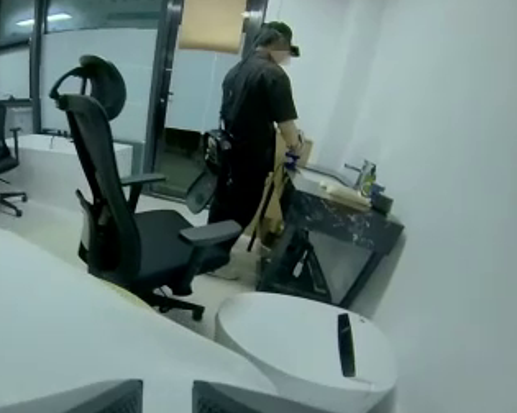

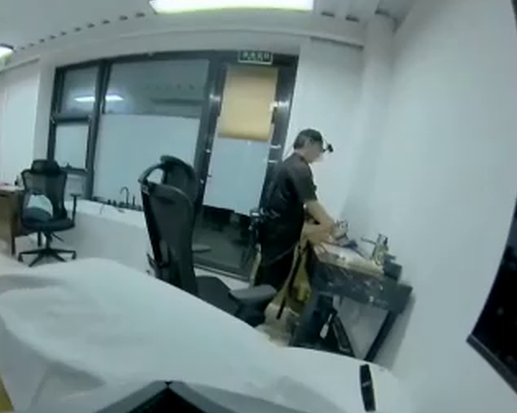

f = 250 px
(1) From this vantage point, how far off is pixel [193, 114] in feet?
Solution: 9.6ft
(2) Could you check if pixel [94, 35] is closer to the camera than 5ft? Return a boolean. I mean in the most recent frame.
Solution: false
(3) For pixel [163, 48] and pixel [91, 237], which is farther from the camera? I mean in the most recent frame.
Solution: pixel [163, 48]
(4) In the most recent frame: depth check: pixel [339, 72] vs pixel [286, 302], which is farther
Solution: pixel [339, 72]
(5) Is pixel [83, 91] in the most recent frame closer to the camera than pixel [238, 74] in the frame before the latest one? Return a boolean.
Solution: false
